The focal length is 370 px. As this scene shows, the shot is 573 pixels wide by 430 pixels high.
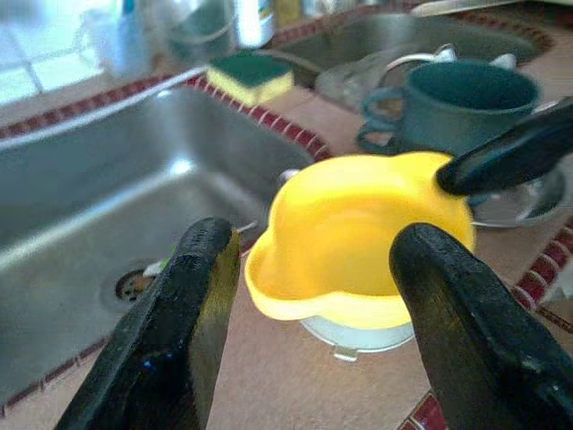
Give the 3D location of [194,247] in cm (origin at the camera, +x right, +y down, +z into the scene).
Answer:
(-2.1, 0.8, 8.2)

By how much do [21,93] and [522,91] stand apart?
1.811 ft

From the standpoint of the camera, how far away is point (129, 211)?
52.4 centimetres

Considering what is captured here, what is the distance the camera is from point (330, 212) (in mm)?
235

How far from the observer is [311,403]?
0.629 ft

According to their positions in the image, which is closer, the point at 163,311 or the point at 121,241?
the point at 163,311

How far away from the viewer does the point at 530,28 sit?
584 mm

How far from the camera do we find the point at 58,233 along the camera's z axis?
1.583ft

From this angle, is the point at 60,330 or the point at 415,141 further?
the point at 60,330

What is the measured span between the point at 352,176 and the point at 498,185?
101 mm

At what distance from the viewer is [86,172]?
47.7 centimetres

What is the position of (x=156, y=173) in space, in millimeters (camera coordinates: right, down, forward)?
(-200, -59, 545)

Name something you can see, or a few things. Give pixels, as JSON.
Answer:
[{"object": "smaller white container", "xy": [358, 330]}]

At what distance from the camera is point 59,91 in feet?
1.559

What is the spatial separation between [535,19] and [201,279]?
2.506 feet

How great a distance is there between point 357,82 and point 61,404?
633 millimetres

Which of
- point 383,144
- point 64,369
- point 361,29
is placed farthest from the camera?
point 361,29

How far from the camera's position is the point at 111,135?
0.470m
